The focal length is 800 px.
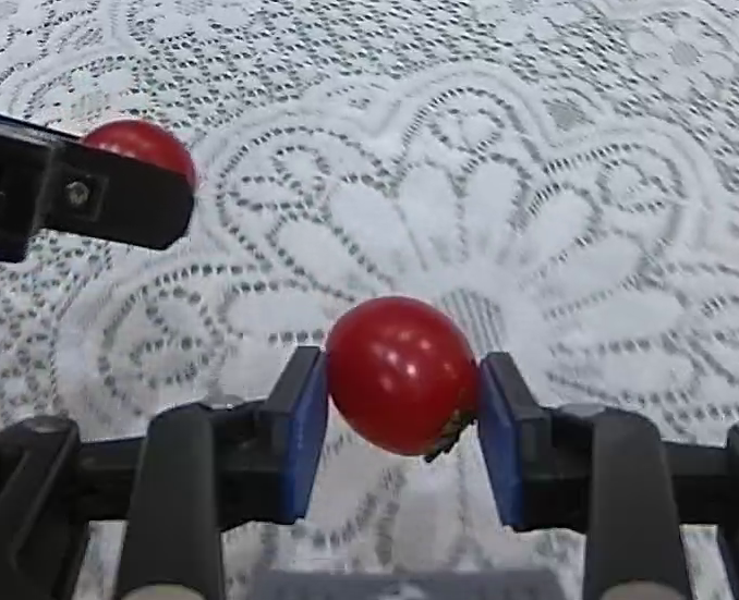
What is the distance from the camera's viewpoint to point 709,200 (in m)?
0.294

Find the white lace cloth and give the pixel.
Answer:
(527, 53)

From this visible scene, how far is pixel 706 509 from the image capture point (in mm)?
93

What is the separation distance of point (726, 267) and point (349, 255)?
13.6 cm

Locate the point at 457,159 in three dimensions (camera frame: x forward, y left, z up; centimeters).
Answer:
(30.2, -3.3, 5.2)

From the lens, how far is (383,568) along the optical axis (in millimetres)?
224

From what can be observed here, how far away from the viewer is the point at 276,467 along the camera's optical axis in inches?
3.99

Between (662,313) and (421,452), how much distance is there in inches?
5.82

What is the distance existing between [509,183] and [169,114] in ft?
0.448

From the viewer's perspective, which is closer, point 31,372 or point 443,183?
point 31,372

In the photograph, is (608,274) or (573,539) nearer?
(573,539)

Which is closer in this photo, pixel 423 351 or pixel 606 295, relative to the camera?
pixel 423 351

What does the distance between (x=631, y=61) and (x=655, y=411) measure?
16.6 centimetres

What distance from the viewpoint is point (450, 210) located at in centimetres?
28.8

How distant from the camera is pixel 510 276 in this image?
27.4 centimetres

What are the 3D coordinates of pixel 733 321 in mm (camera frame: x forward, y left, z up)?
(266, -126, -10)

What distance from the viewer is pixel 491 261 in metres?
0.278

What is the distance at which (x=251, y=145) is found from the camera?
30.6 cm
